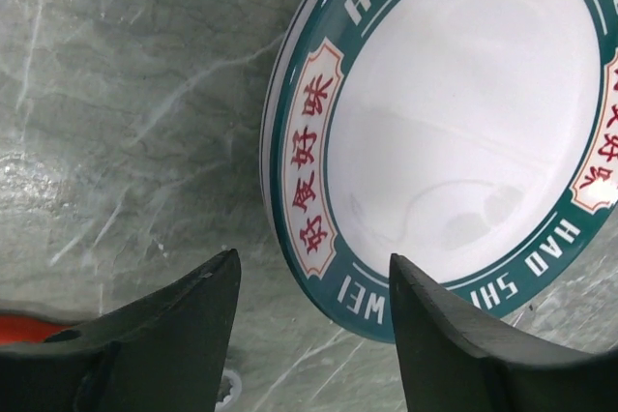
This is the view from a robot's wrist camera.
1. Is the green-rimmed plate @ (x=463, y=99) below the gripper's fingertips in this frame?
no
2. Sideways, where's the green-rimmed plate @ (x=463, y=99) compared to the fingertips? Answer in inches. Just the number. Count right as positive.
2.5
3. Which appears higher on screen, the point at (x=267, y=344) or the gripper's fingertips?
the gripper's fingertips
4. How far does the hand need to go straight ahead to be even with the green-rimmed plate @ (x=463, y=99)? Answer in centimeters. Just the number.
7.1
